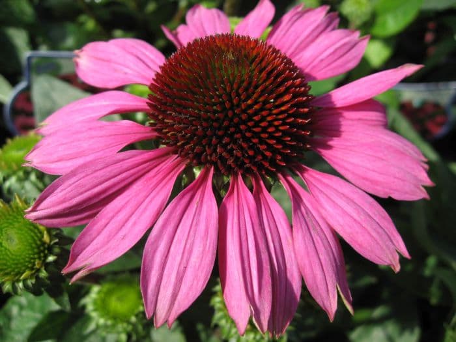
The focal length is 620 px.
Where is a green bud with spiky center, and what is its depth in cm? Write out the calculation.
Location: (117, 307)
Opposite edges: (101, 283), (140, 339)
Span in the image = √((140 - 101)² + (339 - 283)²) = 68 px
Physical span ≈ 2.0 cm
Distance = focal length · physical span / span in the image = 620 · 2.0 / 68 = 18.2 cm
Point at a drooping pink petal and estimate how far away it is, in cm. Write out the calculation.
Location: (181, 252)
Opposite edges: (156, 325), (207, 167)
Span in the image = √((207 - 156)² + (325 - 167)²) = 166 px
Physical span ≈ 3.7 cm
Distance = focal length · physical span / span in the image = 620 · 3.7 / 166 = 13.8 cm
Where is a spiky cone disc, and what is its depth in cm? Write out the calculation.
Location: (232, 105)
Opposite edges: (152, 83), (309, 131)
Span in the image = √((309 - 152)² + (131 - 83)²) = 164 px
Physical span ≈ 4.2 cm
Distance = focal length · physical span / span in the image = 620 · 4.2 / 164 = 15.9 cm
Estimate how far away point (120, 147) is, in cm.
15.4
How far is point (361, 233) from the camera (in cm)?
14.6
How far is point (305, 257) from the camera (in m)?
0.14
